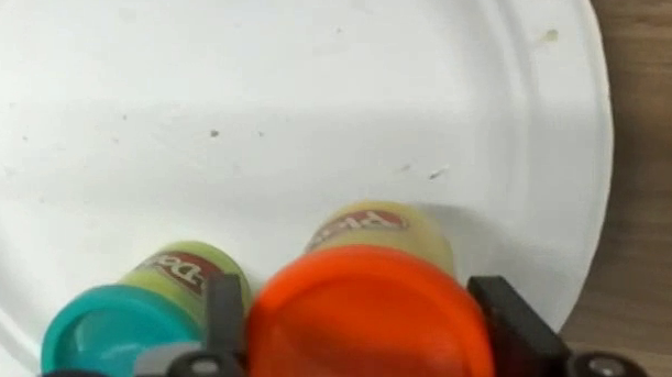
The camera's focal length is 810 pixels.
[request] Quick sanity check: the spot at column 475, row 339 more than 29cm out from the camera? Answer in JSON.
[reply] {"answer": false}
[request] Quick sanity check: the spot at column 176, row 45 more than 34cm out from the camera? Answer in JSON.
[reply] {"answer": false}
[request] Quick sanity check: the spot at column 276, row 341 more than 7cm out from the camera? Answer in JSON.
[reply] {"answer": true}
